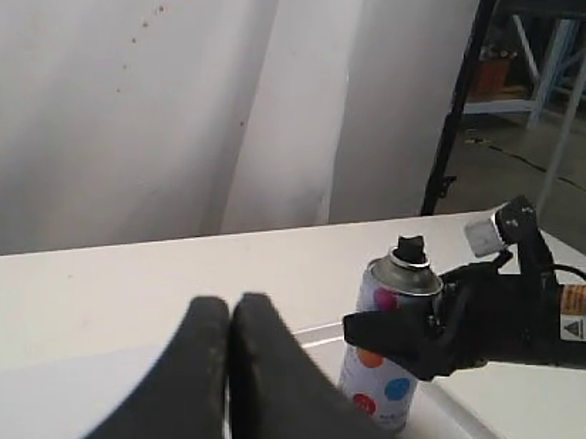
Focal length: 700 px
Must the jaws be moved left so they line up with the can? no
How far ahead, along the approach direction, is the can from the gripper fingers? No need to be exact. I'd say 35 cm.
